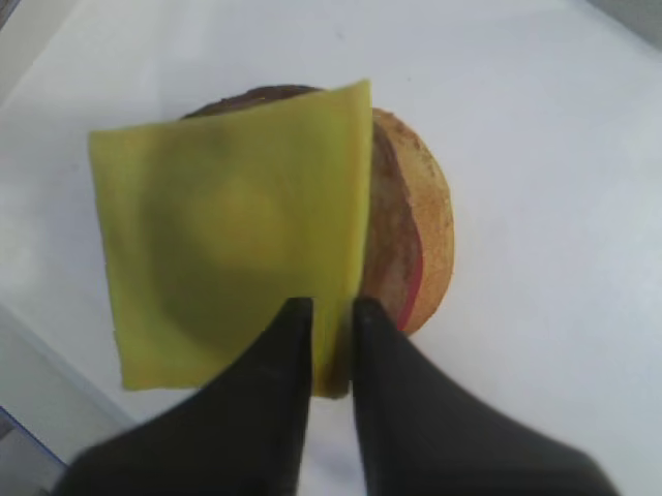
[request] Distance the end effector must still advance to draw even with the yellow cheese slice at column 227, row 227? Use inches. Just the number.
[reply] 1.2
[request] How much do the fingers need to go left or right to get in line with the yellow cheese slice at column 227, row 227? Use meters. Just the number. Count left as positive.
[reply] 0.030
